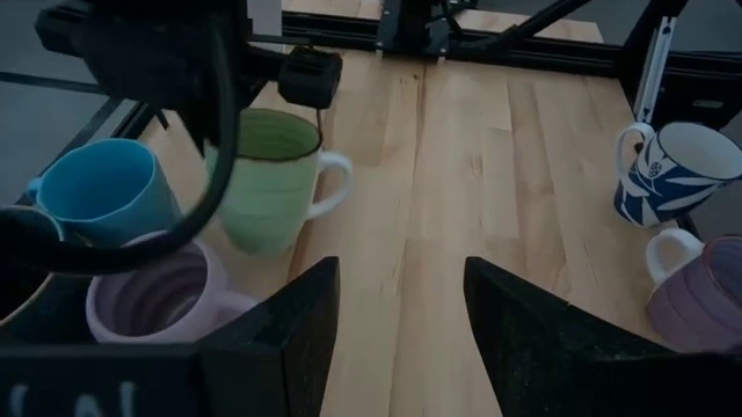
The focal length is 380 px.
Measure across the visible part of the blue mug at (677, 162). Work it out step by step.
True span: about 10.6 cm
Edge pixels: (677, 123), (677, 217)
Span in the image = 217 - 123 = 94 px
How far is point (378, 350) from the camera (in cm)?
36.9
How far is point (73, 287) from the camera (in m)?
0.245
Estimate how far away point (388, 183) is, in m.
0.493
